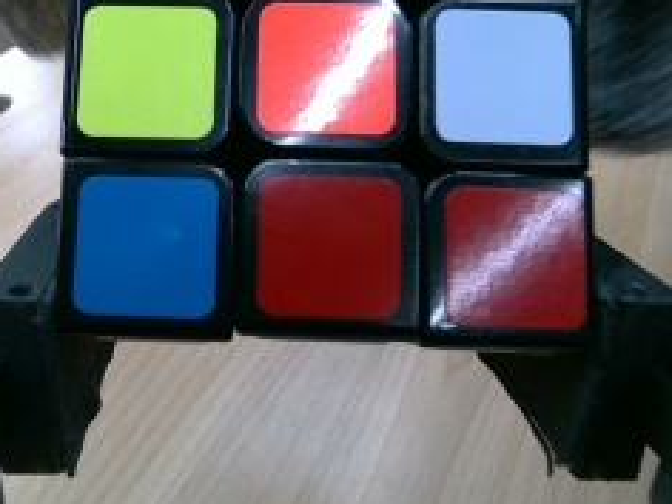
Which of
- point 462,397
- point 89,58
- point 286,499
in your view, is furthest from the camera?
point 462,397

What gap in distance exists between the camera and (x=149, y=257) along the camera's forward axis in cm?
6.9

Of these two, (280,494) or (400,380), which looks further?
(400,380)

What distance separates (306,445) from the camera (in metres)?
0.20

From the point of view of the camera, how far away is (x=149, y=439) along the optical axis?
20.5 centimetres

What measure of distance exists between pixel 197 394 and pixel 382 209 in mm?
166

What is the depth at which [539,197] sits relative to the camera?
7.5 cm

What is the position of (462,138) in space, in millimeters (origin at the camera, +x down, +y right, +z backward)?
(-13, 14, -74)

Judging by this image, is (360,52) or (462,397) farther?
(462,397)

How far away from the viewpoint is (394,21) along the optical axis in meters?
0.07

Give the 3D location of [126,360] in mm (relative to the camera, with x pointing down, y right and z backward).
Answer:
(42, -81, -232)

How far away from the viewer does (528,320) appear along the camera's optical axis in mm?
74

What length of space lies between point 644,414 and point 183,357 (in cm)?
17.9

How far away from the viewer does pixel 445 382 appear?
0.717 ft

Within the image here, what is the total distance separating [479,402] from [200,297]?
0.530ft

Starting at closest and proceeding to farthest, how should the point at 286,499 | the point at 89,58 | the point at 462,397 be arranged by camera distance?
1. the point at 89,58
2. the point at 286,499
3. the point at 462,397

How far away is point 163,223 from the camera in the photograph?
2.72 inches

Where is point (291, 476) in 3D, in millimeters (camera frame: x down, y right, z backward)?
(69, -14, -194)

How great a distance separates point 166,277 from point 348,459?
0.476 ft

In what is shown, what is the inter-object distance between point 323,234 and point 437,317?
0.051 feet

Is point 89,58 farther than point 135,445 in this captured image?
No

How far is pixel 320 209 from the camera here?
71 mm
